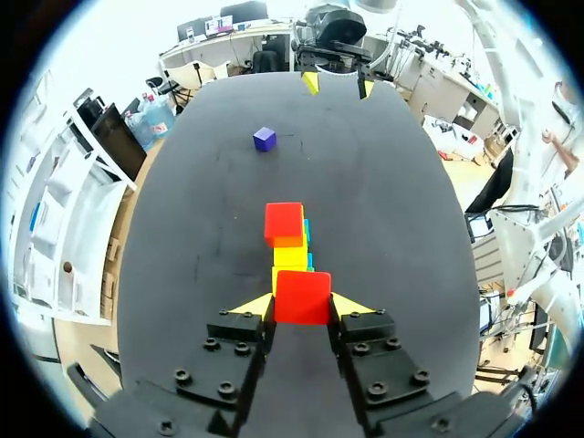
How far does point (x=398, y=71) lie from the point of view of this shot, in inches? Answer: That's 65.1 in.
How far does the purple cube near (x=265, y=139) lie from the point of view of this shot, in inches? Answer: That's 12.3 in.
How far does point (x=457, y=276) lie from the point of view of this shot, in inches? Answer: That's 9.9 in.
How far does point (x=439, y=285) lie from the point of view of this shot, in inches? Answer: That's 9.7 in.
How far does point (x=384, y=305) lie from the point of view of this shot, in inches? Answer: That's 9.3 in.
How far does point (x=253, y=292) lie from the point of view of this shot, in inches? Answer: That's 9.5 in.
